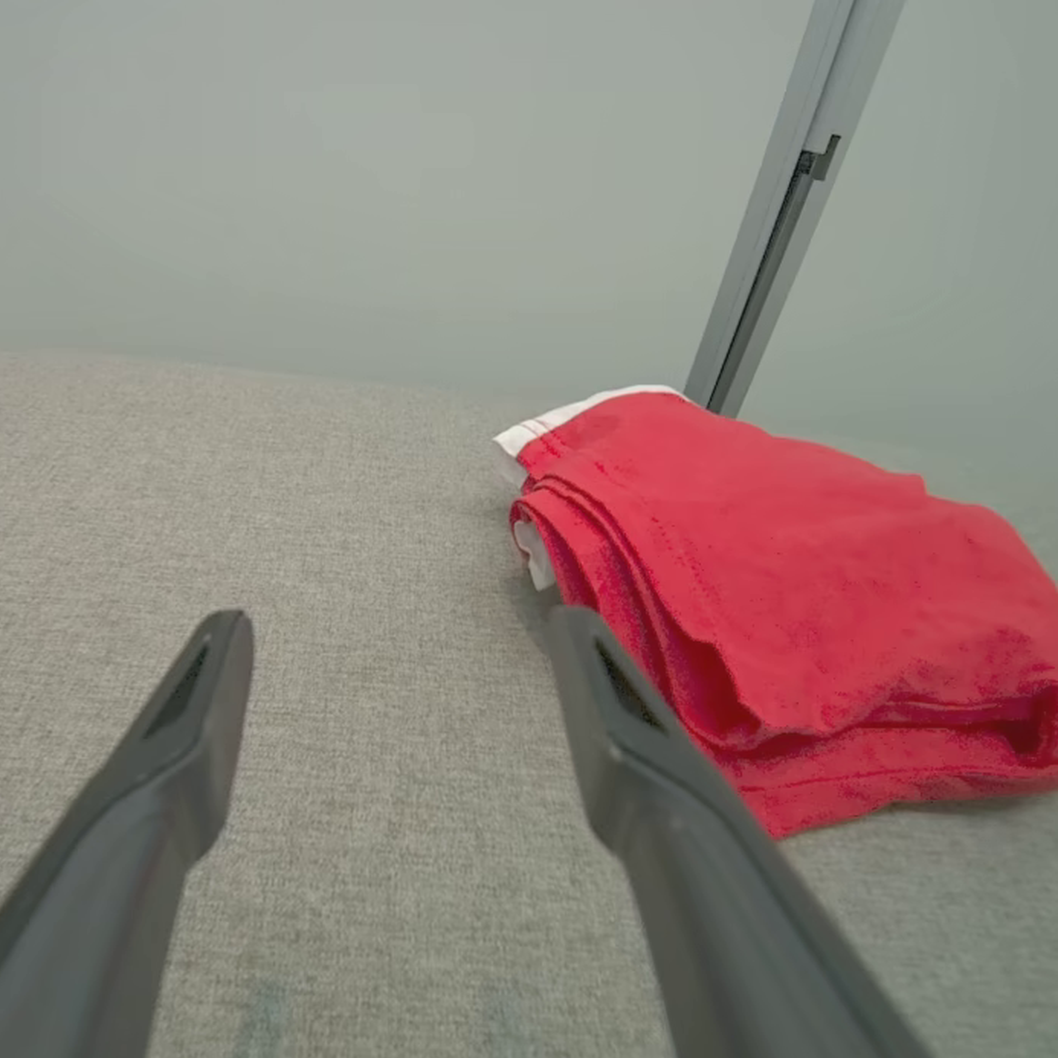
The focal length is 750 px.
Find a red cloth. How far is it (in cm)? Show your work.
Location: (837, 609)
Opposite edges: (638, 394), (992, 795)
Size in pixels = sqrt((992 - 638)^2 + (795 - 394)^2) = 535 px
Physical size ≈ 16.3 cm
Depth = focal length * physical size / size in pixels = 750 * 16.3 / 535 = 22.9 cm
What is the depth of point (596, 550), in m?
0.212
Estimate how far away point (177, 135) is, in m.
0.590
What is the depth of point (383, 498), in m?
0.308
